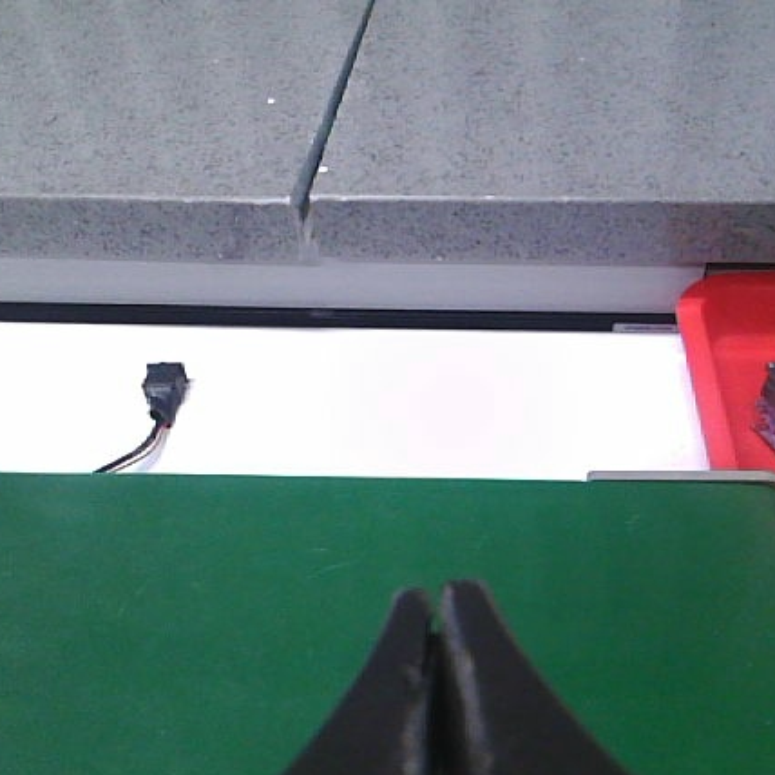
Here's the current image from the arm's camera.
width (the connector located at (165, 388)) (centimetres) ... 2
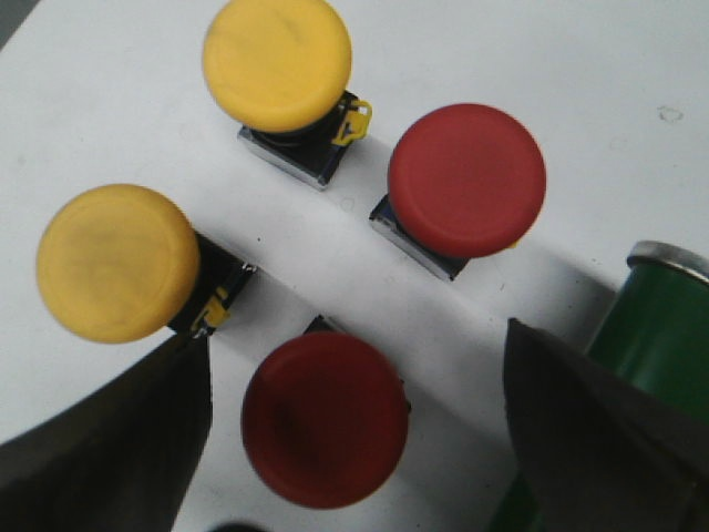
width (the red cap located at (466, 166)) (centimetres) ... 4
